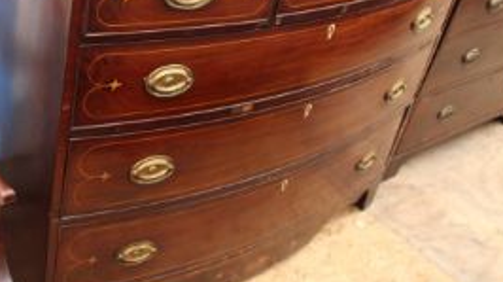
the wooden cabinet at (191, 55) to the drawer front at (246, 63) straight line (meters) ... 0.143
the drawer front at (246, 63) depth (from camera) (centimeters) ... 201.3
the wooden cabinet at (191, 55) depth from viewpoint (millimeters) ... 1924
